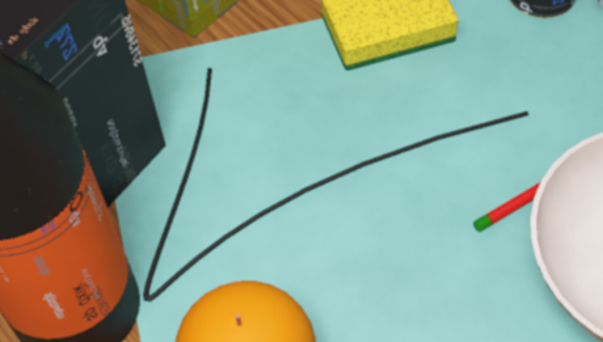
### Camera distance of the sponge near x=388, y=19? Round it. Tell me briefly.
The sponge near x=388, y=19 sits 72 cm from the camera.

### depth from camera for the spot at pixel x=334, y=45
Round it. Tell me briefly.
The depth of the spot at pixel x=334, y=45 is 73 cm.

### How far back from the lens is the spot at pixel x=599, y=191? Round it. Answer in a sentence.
The scene depth at the spot at pixel x=599, y=191 is 64 cm.

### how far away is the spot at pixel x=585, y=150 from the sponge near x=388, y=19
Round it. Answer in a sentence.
The spot at pixel x=585, y=150 lies at a distance from the sponge near x=388, y=19 of about 17 cm.

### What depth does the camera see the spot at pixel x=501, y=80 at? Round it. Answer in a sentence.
Seen from the camera, the spot at pixel x=501, y=80 lies at a depth of 71 cm.

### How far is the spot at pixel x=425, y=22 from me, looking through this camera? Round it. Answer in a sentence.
The camera is separated from the spot at pixel x=425, y=22 by 71 cm.

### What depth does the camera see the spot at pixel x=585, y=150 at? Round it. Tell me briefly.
The depth of the spot at pixel x=585, y=150 is 63 cm.

